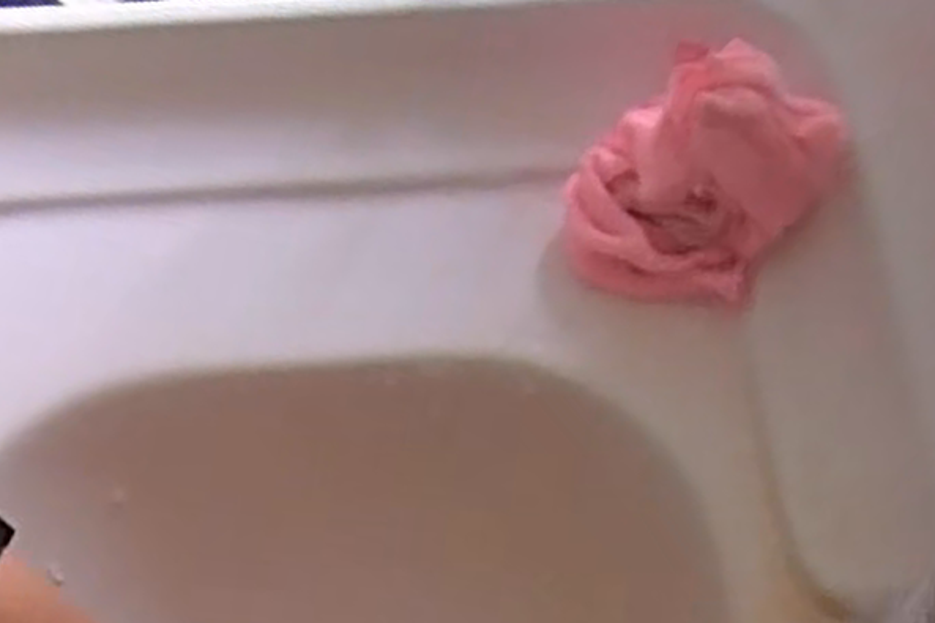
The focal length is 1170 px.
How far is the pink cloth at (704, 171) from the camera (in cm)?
43.6
